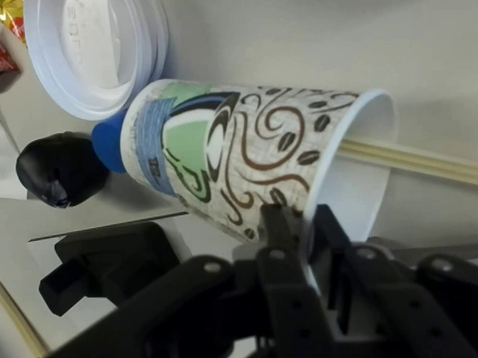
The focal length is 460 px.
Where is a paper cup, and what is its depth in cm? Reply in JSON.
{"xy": [229, 145], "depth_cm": 18.0}
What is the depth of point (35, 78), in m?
0.35
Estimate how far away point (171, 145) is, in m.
0.20
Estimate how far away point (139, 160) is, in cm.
22.3
